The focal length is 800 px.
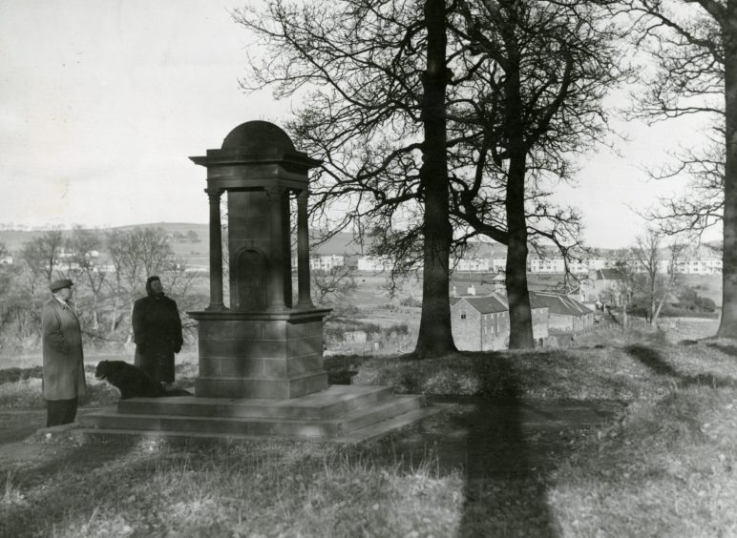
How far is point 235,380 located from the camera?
11445mm

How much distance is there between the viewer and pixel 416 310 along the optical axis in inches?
3061

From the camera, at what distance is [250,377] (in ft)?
37.5

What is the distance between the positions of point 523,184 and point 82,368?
1170cm

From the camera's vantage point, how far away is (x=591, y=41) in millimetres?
15414

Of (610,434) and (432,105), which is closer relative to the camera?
(610,434)

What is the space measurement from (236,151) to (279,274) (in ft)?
6.20

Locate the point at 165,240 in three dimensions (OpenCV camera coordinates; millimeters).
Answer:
(-14652, -2034, 57531)

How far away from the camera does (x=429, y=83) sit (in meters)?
16.8

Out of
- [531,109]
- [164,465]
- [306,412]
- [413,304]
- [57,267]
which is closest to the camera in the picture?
[164,465]

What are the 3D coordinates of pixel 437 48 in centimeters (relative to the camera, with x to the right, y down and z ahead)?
(146, -466, 1680)

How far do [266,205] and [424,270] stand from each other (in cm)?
595

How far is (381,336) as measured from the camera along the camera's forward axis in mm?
56188

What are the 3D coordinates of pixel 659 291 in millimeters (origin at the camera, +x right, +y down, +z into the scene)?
(27484, 2121, 75312)

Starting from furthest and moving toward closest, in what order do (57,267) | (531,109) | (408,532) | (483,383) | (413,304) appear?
(57,267) → (413,304) → (531,109) → (483,383) → (408,532)

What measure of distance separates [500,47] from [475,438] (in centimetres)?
848

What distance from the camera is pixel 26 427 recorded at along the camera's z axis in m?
11.9

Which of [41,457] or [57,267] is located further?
[57,267]

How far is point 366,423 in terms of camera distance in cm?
1054

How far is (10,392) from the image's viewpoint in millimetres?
15469

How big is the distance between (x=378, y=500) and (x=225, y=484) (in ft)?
4.86

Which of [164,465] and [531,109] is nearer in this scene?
[164,465]

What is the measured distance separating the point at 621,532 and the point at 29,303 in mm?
50158
